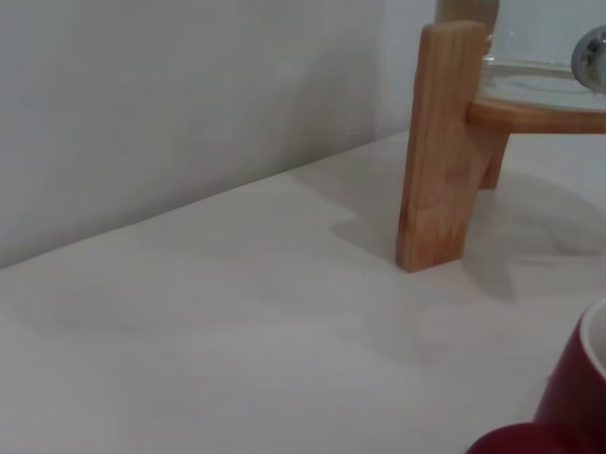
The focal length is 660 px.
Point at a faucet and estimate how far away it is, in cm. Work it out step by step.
Pixel: (593, 56)
Endpoints: (588, 31), (588, 88)
Span in pixels = 88 - 31 = 57 px
Physical span ~ 2.7 cm
Depth = focal length * physical span / span in pixels = 660 * 2.7 / 57 = 31.3 cm
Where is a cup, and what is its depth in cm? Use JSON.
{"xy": [575, 399], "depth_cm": 19.2}
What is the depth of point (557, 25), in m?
0.330
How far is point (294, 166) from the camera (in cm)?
54.1
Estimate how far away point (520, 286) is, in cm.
37.8
